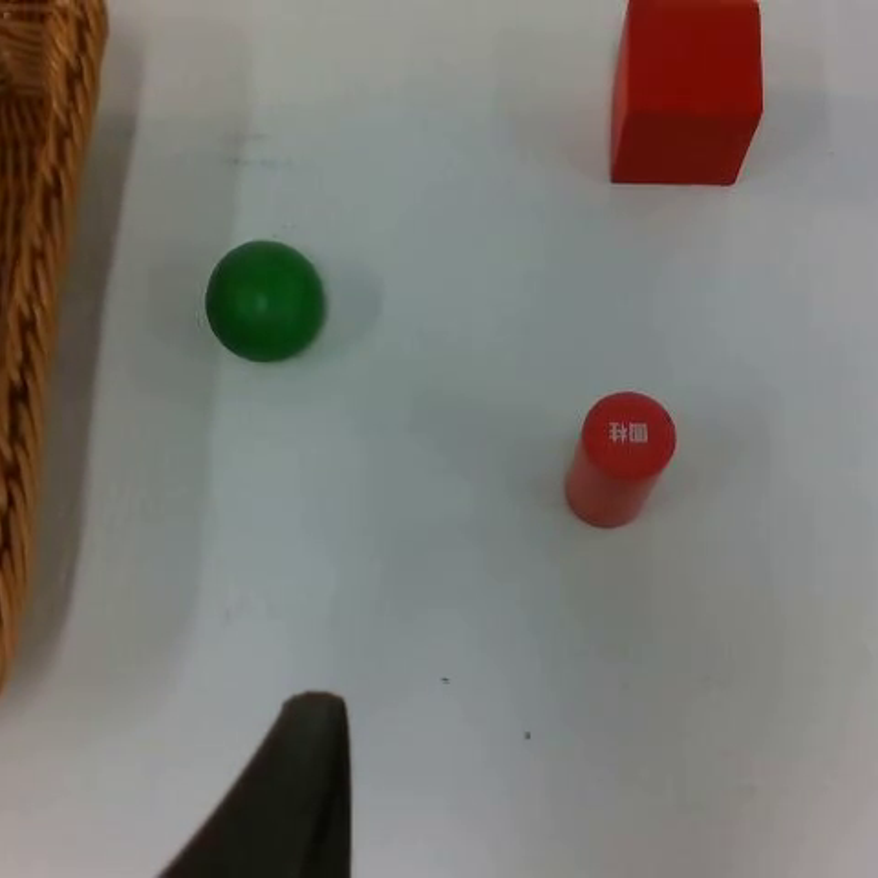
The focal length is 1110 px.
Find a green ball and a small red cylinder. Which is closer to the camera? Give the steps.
Green ball: at (266, 300), depth ≈ 39.6 cm
Small red cylinder: at (624, 452), depth ≈ 34.2 cm
Comparison: 34.2 < 39.6
Closer: small red cylinder
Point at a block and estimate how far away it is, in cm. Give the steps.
Pixel: (688, 83)
Edge pixels: (615, 92), (761, 92)
Apparent span = 761 - 615 = 146 px
Real span ≈ 5.2 cm
Distance = focal length * real span / apparent span = 1110 * 5.2 / 146 = 39.5 cm
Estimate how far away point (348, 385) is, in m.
0.422
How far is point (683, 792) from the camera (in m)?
0.364
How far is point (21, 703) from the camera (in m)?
0.389
